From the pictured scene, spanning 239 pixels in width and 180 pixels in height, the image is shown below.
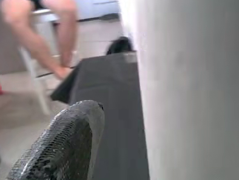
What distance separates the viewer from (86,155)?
0.081 meters

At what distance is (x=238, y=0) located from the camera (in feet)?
0.176

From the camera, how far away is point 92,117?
87 millimetres

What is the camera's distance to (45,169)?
64 millimetres

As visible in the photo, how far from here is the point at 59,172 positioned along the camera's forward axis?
0.066m

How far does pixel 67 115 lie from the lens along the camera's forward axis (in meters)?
0.087
